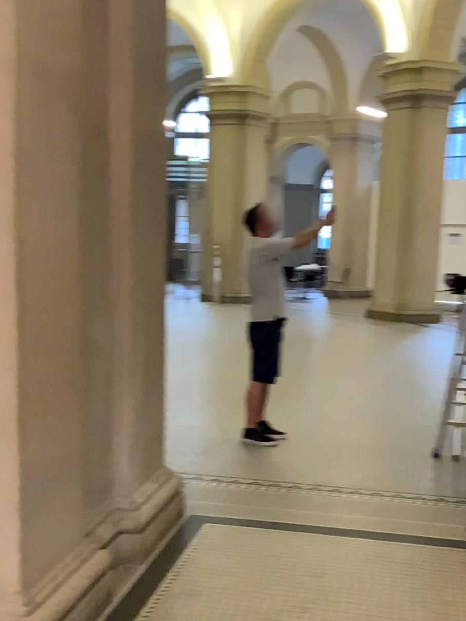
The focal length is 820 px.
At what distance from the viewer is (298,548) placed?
391 centimetres

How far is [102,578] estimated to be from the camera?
325 cm

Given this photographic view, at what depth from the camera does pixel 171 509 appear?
160 inches

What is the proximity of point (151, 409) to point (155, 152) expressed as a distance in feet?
4.23

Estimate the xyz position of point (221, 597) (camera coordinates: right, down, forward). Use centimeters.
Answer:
(-5, 120, 334)

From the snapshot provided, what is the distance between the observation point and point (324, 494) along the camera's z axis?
4684mm

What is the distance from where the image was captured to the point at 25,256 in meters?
2.67

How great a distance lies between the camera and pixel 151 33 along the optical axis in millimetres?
3809

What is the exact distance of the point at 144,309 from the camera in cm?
397

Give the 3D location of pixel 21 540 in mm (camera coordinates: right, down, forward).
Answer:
(-718, 780, 2750)

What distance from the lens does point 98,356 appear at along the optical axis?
3522 mm

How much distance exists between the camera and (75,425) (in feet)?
10.5

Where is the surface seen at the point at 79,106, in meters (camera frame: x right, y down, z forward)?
(-0.60, -0.79, 3.28)
